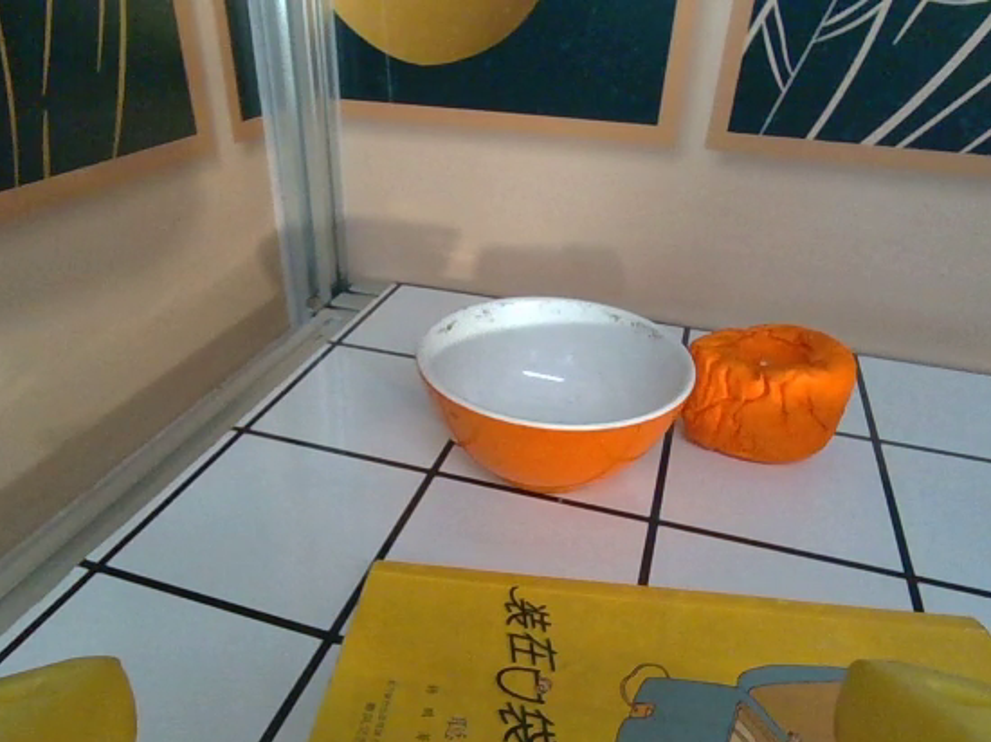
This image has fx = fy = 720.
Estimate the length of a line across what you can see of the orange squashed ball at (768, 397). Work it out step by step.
True span ≈ 6.7 cm
Endpoints: (761, 462), (777, 325)
Span in pixels = √((777 - 761)² + (462 - 325)²) = 138 px
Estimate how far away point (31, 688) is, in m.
0.08
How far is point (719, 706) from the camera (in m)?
0.21
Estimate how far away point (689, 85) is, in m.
0.42
